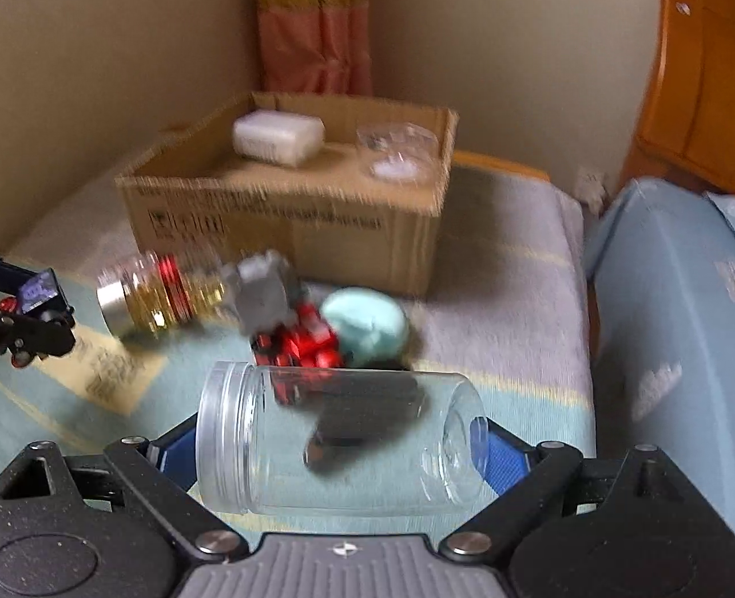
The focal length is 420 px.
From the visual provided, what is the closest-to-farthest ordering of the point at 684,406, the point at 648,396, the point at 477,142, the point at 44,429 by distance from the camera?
1. the point at 44,429
2. the point at 684,406
3. the point at 648,396
4. the point at 477,142

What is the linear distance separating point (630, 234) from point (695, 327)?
1.226 feet

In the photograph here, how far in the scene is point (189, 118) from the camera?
707mm

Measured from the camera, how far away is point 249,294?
9.34 inches

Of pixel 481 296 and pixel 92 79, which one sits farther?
pixel 92 79

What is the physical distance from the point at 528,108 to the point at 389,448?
3.734 feet

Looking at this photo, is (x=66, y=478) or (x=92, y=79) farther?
(x=92, y=79)

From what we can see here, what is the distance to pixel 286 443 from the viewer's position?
0.368 feet

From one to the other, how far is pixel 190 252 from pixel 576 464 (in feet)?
1.042

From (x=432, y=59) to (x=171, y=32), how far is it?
0.687 m

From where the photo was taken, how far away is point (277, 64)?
0.819 metres

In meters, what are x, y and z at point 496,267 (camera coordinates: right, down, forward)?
(0.111, -0.028, 0.356)

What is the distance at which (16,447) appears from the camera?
19.7 cm

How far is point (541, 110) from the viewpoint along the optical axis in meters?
1.006

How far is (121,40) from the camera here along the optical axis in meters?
0.477

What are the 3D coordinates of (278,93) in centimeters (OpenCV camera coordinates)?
(-19.4, -46.7, 87.0)

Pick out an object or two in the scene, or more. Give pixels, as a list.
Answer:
- clear plastic jar (336, 436)

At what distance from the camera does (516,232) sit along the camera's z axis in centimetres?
39.7
